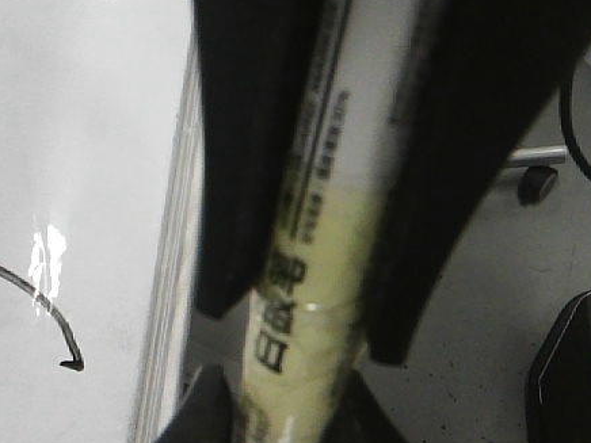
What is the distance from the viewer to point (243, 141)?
0.241 feet

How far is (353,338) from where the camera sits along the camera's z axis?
81 millimetres

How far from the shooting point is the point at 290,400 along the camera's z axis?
0.277 ft

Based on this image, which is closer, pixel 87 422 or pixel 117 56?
pixel 87 422

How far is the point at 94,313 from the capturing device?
28.3 centimetres

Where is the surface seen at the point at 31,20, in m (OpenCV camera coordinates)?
(-0.121, -0.092, 0.307)

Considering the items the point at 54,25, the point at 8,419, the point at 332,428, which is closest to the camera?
the point at 332,428

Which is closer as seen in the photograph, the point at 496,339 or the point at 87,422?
the point at 87,422

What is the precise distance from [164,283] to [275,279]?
0.229 meters

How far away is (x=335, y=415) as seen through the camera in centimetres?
9.2

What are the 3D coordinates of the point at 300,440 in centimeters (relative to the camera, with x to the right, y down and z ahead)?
(0.1, 2.9, 8.8)

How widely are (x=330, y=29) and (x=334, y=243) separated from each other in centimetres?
2.4

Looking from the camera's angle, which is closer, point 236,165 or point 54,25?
point 236,165

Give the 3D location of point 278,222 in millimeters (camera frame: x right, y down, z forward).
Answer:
(-2, 0, 79)

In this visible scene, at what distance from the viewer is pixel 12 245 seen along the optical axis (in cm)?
27.5

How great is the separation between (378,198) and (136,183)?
25.2 centimetres

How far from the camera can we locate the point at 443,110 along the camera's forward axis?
69 mm

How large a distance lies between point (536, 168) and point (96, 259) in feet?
3.169

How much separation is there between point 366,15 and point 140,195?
258 mm

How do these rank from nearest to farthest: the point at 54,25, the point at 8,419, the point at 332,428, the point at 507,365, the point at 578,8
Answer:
1. the point at 578,8
2. the point at 332,428
3. the point at 8,419
4. the point at 54,25
5. the point at 507,365

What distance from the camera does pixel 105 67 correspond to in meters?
0.321

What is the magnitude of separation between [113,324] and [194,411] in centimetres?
20.3

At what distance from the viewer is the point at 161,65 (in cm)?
33.8
